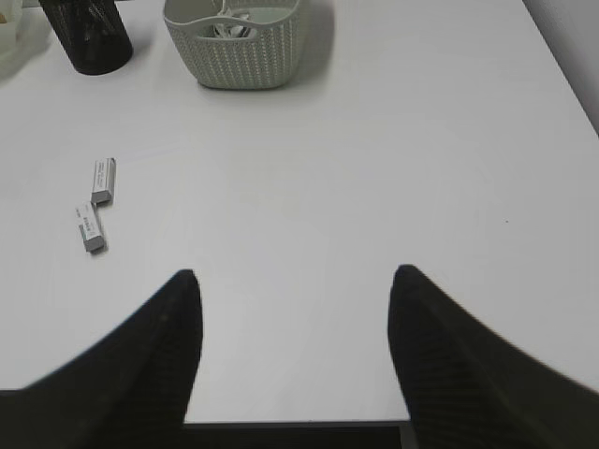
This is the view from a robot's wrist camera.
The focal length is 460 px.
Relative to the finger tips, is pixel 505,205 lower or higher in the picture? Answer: Higher.
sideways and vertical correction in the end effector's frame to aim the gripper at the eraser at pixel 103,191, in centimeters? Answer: 17.8 cm left, then 9.4 cm down.
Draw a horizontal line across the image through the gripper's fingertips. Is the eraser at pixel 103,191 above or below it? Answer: Above.
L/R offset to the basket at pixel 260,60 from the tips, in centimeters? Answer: 3.1 cm left.
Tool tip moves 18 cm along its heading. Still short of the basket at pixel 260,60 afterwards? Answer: Yes.
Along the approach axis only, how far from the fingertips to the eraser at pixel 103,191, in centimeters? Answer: 31.0 cm.
